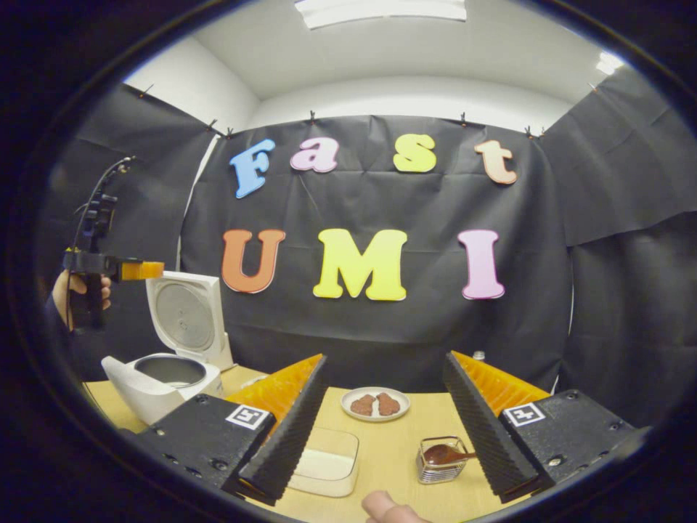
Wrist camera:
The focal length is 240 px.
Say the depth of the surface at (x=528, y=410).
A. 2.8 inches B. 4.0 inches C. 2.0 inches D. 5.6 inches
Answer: C.
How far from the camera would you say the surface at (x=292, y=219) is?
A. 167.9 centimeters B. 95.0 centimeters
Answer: B.
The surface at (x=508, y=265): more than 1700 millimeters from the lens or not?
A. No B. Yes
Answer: A.
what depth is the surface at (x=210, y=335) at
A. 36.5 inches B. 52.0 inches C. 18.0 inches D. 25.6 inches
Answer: C.
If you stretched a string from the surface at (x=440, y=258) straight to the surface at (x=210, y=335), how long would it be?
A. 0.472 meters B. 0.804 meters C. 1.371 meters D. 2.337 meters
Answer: B.
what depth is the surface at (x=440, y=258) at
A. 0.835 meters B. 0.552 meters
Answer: A.
